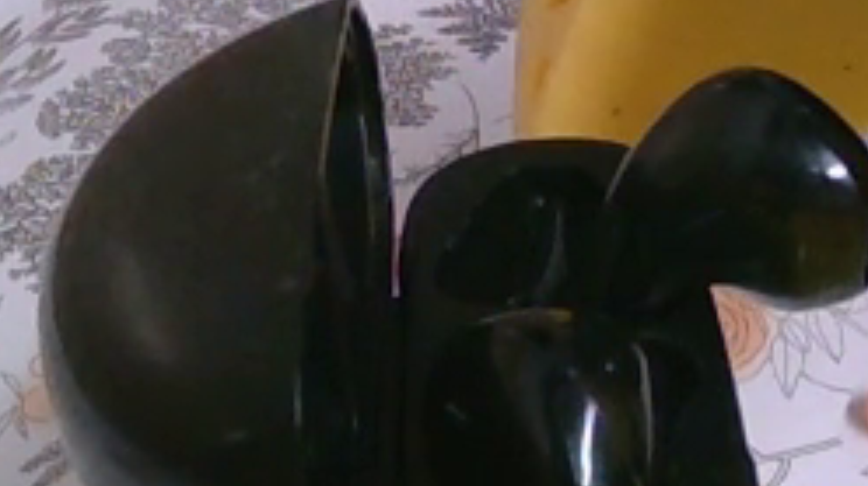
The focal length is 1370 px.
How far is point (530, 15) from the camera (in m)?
0.156
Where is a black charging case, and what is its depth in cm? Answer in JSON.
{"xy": [344, 421], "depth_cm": 6.8}
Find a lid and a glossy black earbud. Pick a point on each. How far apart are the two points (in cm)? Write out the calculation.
Lid: at (218, 281), depth: about 6.6 cm
Glossy black earbud: at (747, 190), depth: about 7.9 cm
Gap across the image: about 2.7 cm
Depth gap = 7.9 - 6.6 = 1.3 cm
Total distance = sqrt(gap across the image^2 + depth gap^2) = sqrt(2.7^2 + 1.3^2) = 3.0 cm
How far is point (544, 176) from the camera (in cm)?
9.4
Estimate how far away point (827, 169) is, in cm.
7.8
